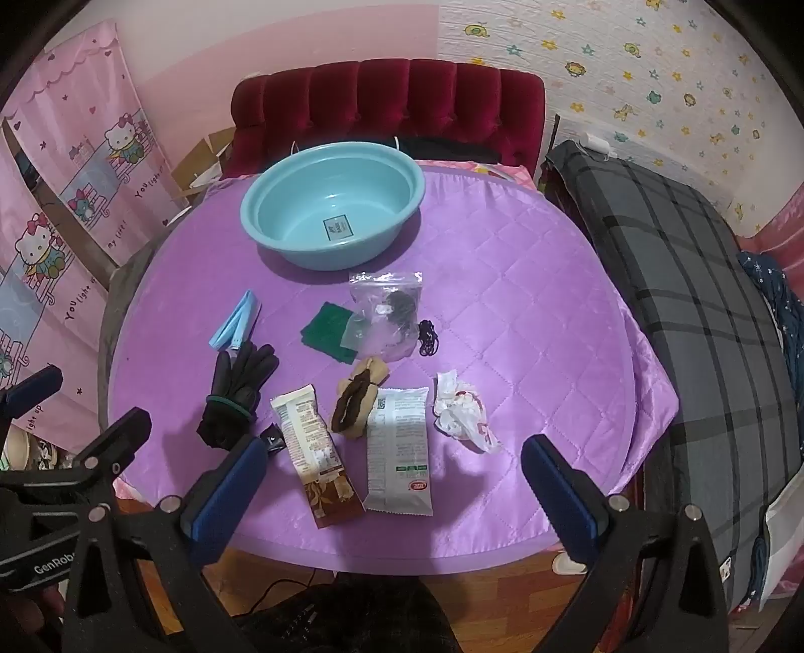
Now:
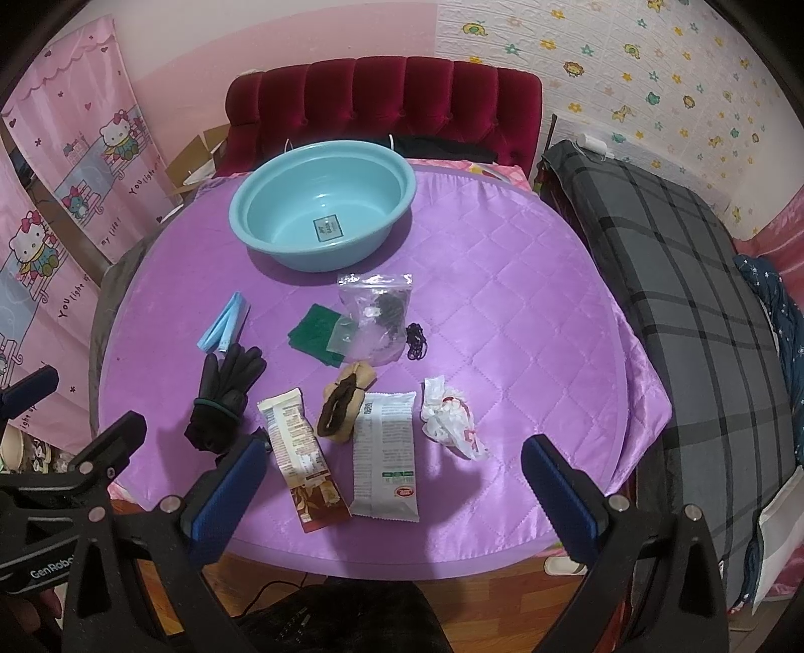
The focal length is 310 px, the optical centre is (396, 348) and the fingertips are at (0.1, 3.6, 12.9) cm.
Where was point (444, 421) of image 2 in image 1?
[458, 414]
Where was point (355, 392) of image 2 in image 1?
[369, 387]
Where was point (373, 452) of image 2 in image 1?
[386, 447]
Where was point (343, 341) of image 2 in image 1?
[356, 338]
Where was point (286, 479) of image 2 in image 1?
[300, 475]
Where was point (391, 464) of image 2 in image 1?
[404, 458]
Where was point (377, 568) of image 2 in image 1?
[390, 563]
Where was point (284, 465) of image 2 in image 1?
[297, 461]
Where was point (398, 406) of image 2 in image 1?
[411, 401]
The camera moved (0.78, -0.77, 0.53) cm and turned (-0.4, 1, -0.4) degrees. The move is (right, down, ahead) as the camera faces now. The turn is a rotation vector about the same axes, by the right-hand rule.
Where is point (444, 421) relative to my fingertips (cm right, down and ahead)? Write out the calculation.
In image 1: (458, 414)
Lens distortion: small
Corrected for the turn = (458, 414) rotated by (0.4, -1, 0.4) degrees = (452, 412)
Disparity in y = 412 - 421 = -9 px, too small to triangulate
Estimated depth: about 28.9 cm
Right of the camera: about 4.6 cm
Down from the camera: about 7.0 cm
From the fingertips = (right, down, depth) - fingertips = (4.6, 7.0, 28.9) - (0.1, 3.6, 12.9) = (4.5, 3.4, 16.0) cm
Between the fingers? no
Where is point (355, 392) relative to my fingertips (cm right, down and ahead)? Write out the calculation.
In image 1: (369, 387)
Lens distortion: small
Corrected for the turn = (369, 387) rotated by (0.4, -1, 0.4) degrees = (363, 385)
Disparity in x = 363 - 355 = 8 px, too small to triangulate
Estimated depth: about 32.2 cm
Right of the camera = (x - centre x) * depth / focal length = (355 - 396) * 32.2 / 310 = -4.3 cm
Down from the camera = (y - centre y) * depth / focal length = (392 - 348) * 32.2 / 310 = 4.6 cm
From the fingertips = (right, down, depth) - fingertips = (-4.3, 4.6, 32.2) - (0.1, 3.6, 12.9) = (-4.4, 1.0, 19.3) cm
Between the fingers? no
